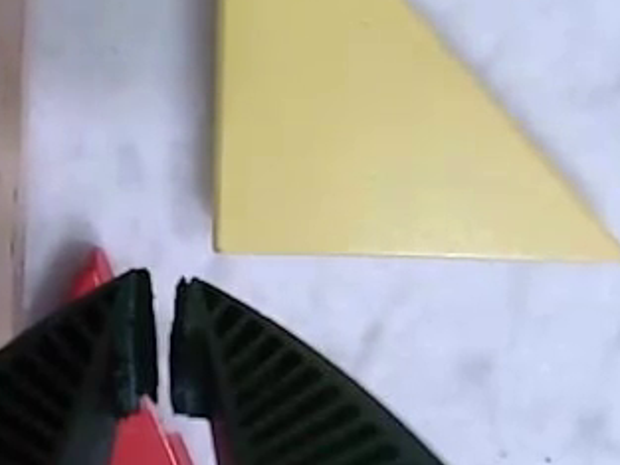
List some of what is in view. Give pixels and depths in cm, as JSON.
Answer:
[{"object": "yellow triangle", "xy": [349, 129], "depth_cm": 14.1}]

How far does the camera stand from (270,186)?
0.472 feet

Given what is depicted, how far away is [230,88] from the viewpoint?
13.7 centimetres

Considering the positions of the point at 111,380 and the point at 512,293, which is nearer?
the point at 111,380

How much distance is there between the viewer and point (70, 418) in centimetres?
9.9

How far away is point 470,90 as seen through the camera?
14.1cm

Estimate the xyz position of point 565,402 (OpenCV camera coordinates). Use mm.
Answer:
(48, 32, 178)

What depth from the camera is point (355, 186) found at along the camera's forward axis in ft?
0.48

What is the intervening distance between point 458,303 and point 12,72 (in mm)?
89

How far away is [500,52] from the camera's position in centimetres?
14.8

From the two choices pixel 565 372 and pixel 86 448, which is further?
pixel 565 372

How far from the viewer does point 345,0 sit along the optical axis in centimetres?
13.3

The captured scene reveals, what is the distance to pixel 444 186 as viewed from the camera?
147 mm

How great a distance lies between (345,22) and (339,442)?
0.07 m

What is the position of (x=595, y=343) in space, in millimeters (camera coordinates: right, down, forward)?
(52, 20, 173)

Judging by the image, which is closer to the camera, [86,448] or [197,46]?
[86,448]

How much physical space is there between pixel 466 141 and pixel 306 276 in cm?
3.8

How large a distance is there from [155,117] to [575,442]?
103 mm
